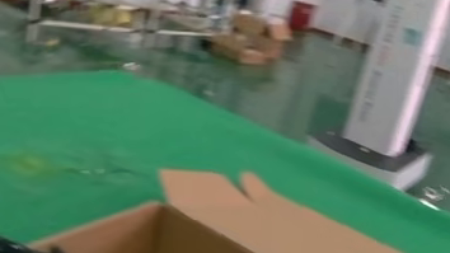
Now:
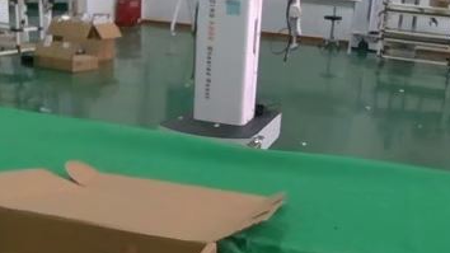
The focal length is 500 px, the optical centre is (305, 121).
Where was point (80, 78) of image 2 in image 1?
[244, 70]
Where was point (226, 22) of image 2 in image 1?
[400, 50]
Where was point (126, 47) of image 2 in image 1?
[290, 50]
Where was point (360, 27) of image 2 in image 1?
out of view
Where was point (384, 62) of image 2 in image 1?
out of view
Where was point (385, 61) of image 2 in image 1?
out of view
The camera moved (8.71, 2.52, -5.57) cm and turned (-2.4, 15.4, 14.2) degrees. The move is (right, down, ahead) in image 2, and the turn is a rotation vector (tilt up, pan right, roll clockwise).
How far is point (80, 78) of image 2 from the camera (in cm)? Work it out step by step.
Same point in image 1: (244, 70)
Lens distortion: small
Without the rotation = (244, 70) rotated by (2.4, -15.4, -14.2) degrees = (85, 80)
Disparity in x = 85 - 80 = 5 px, too small to triangulate
Depth: about 446.8 cm
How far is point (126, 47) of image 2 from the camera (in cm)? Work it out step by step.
Same point in image 1: (290, 50)
Lens distortion: small
Without the rotation = (290, 50) rotated by (2.4, -15.4, -14.2) degrees = (131, 48)
Disparity in x = 131 - 126 = 5 px, too small to triangulate
Depth: about 576.7 cm
